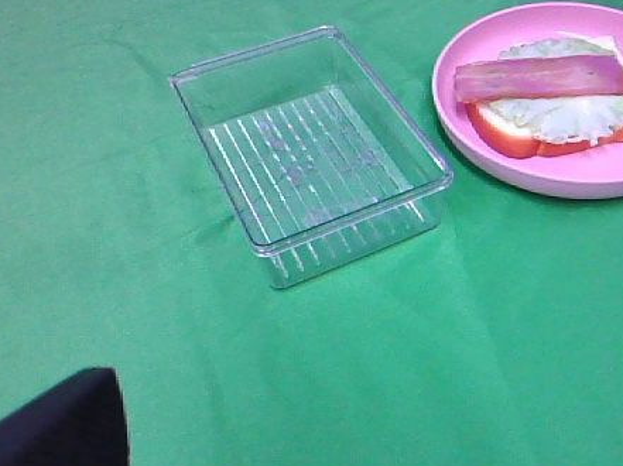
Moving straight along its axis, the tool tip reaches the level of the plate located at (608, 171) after 372 mm.
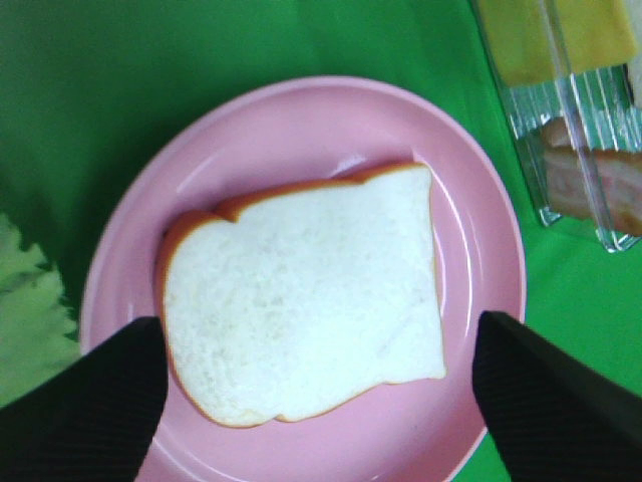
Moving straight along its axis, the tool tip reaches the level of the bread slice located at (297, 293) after 82 mm.
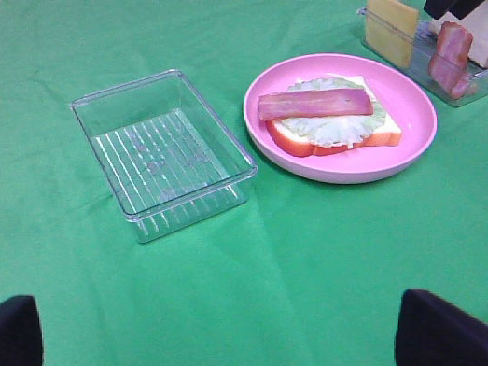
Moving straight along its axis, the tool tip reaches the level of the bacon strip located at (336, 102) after 421 mm.
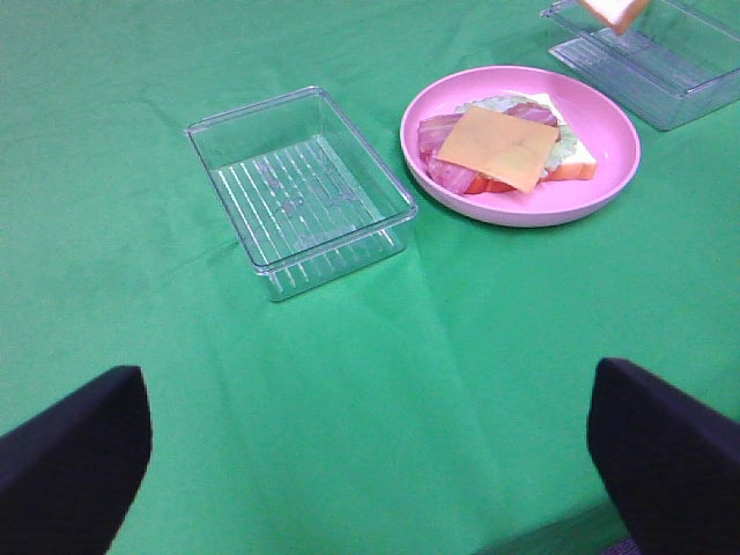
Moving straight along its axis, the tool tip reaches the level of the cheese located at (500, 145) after 404 mm.
